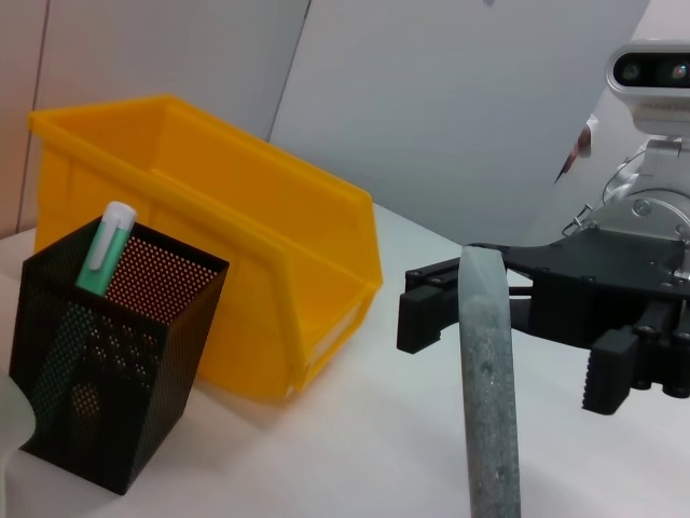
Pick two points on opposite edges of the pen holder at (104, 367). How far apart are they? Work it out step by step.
True span ≈ 12.8 cm
Edge pixels: (62, 468), (139, 225)
Span in the image = √((139 - 62)² + (468 - 225)²) = 255 px
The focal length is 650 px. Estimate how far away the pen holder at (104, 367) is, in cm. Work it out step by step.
Distance = focal length · true span / span in the image = 650 · 12.8 / 255 = 32.6 cm
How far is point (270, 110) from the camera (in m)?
0.838
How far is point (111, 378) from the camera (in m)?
0.303
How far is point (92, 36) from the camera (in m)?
0.486
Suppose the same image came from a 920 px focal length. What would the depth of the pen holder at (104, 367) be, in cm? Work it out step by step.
Distance = focal length · true span / span in the image = 920 · 12.8 / 255 = 46.2 cm
